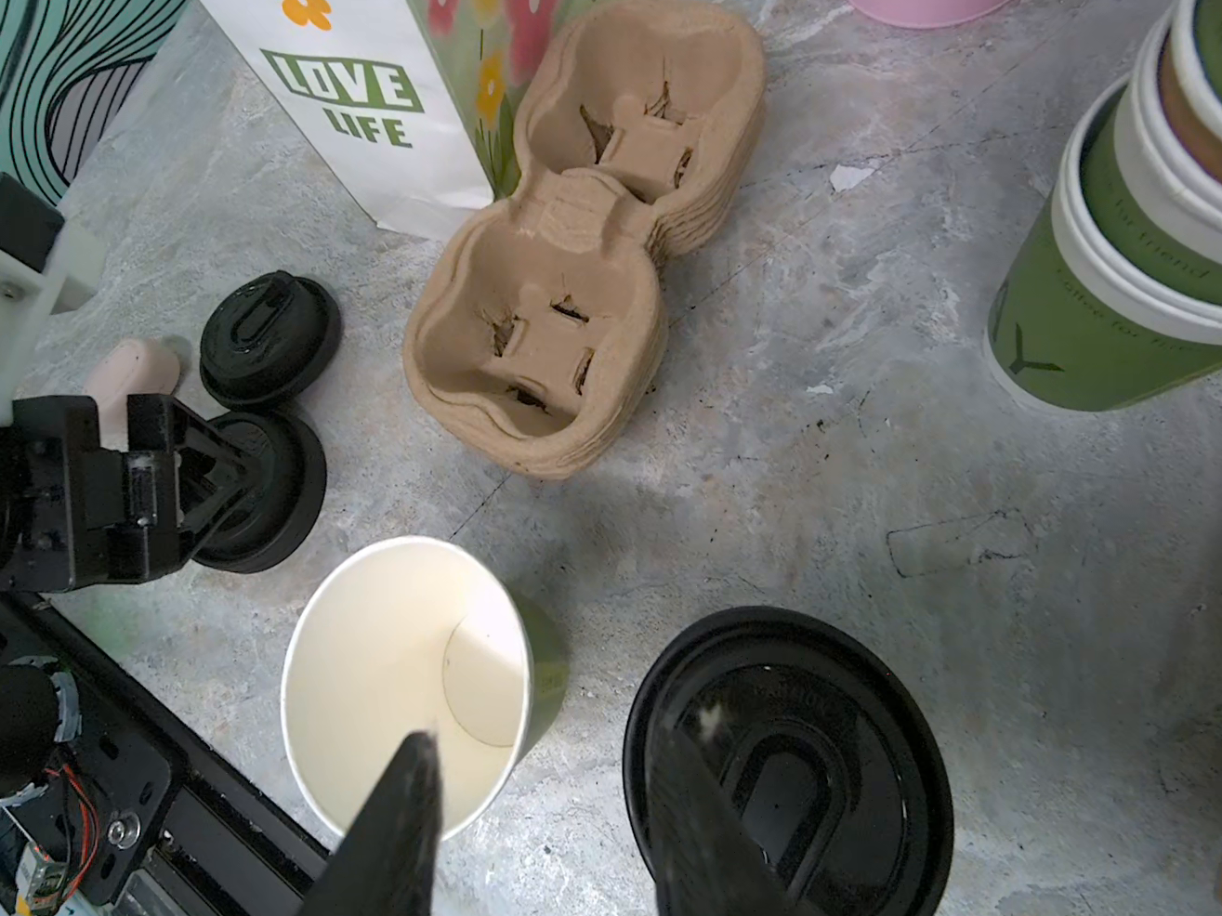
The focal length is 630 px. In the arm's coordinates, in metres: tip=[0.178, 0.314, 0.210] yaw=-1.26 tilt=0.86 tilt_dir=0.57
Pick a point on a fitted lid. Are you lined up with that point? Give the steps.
Fitted lid: pixel (809, 787)
Going straight down, the gripper lands at: (636, 712)
Offset right in the image ≈ 0.046 m
Offset up in the image ≈ -0.016 m
Image right, in the arm's axes = (cos(yaw), sin(yaw)) = (cos(-1.26), sin(-1.26)) = (0.306, -0.952)
Image up, in the arm's axes = (-sin(yaw), cos(yaw)) = (0.952, 0.306)
Move = offset right × image right + offset up × image up = 0.046 × (0.306, -0.952) + (-0.016) × (0.952, 0.306) = (-0.001, -0.049) m
Target = tip + move = (0.178, 0.314) + (-0.001, -0.049) = (0.177, 0.265) m
Length of the move = √((-0.001)² + (-0.049)²) = 0.049 m
Lined up (within 0.02 m)? 0.049 ≥ 0.02, so no
